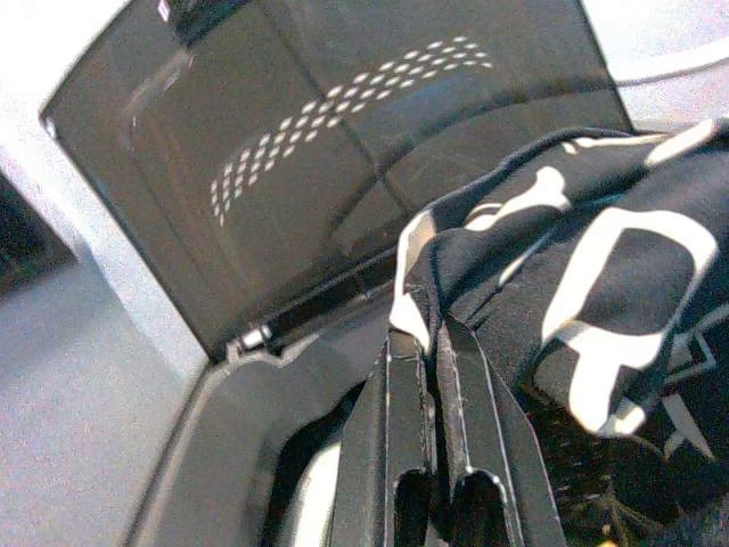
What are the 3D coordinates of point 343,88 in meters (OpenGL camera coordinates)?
(-0.019, 0.149, -0.368)

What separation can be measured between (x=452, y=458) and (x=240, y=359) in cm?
35.5

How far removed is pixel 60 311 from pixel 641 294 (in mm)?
556

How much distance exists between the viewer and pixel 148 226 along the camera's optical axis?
396 millimetres

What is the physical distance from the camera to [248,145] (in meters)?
0.382

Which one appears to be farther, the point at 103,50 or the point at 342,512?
the point at 103,50

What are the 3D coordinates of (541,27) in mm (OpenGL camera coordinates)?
(132, 186, -345)

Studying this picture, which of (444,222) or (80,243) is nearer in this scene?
(444,222)

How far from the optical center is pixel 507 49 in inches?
13.87

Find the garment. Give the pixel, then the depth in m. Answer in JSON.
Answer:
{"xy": [604, 286], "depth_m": 0.097}

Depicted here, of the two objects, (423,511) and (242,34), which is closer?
(423,511)

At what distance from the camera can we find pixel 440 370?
8.5 centimetres

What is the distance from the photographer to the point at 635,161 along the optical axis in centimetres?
10.8

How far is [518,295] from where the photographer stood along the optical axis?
0.353 feet

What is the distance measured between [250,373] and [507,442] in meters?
0.346

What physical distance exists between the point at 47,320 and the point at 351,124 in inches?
14.72

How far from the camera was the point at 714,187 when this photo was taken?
0.095 m

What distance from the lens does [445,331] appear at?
91 mm
